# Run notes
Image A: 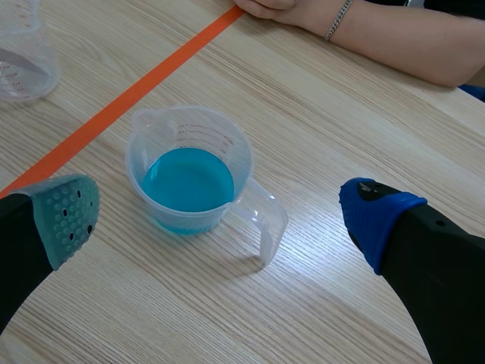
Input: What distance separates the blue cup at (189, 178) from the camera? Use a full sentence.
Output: Looking through the camera, the blue cup at (189, 178) is about 11.1 inches away.
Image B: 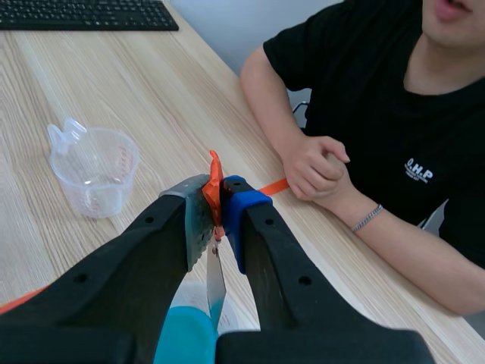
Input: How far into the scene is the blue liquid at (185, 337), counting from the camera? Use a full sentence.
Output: The blue liquid at (185, 337) has a depth from the camera of 12.6 inches.
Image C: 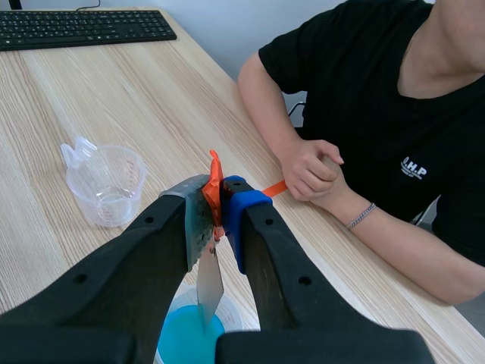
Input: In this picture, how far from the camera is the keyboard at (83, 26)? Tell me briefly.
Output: The keyboard at (83, 26) is at a depth of 26.1 inches.
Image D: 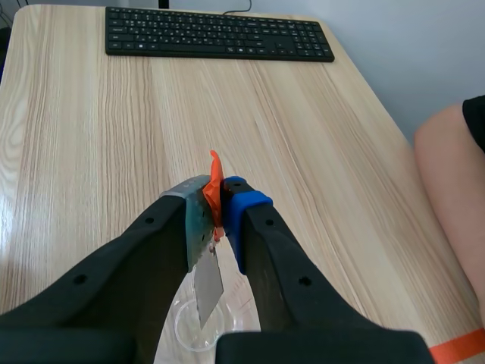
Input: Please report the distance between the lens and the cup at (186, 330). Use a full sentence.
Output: The camera is separated from the cup at (186, 330) by 11.0 inches.
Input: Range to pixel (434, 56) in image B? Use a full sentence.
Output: Pixel (434, 56) in image B has a depth from the camera of 17.5 inches.
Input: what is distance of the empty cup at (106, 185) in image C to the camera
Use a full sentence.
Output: The empty cup at (106, 185) in image C appears at a camera distance of 17.5 inches.
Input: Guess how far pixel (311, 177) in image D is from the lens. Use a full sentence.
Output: Pixel (311, 177) in image D has a depth from the camera of 16.2 inches.
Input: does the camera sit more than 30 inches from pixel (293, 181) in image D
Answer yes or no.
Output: No.
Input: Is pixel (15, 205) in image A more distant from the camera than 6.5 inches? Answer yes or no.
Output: No.
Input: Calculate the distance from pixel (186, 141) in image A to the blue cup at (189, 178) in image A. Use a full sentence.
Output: The distance separating pixel (186, 141) in image A and the blue cup at (189, 178) in image A is roughly 1.4 inches.
